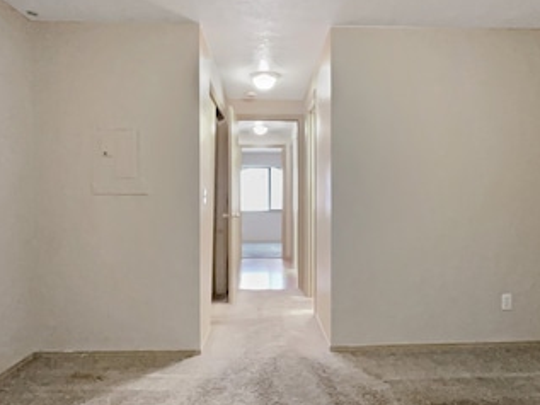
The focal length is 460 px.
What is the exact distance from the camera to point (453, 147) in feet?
11.0

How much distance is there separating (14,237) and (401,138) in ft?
8.92

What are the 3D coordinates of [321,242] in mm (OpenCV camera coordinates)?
(441, 344, 3827)

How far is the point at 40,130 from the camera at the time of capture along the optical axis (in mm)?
3281

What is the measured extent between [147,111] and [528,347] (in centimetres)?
326

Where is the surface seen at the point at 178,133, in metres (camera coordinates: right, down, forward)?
(-0.64, -0.48, 3.28)

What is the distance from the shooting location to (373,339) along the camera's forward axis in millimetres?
3295

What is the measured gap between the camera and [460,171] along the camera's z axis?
11.0 feet

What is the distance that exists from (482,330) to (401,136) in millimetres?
1567

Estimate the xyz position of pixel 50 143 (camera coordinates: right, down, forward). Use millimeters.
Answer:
(-1526, -402, 3280)

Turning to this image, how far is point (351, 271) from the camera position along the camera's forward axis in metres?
3.30

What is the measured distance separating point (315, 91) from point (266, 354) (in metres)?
2.42

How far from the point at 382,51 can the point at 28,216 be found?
2.74 meters

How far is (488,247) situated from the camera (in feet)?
10.9

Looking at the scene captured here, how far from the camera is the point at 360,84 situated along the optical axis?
3.33 meters

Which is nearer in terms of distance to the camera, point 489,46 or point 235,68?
point 489,46

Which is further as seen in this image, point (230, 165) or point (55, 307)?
point (230, 165)

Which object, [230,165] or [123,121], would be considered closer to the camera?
[123,121]

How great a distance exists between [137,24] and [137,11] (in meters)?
0.23

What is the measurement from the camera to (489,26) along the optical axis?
3304mm

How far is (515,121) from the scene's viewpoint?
3361 mm
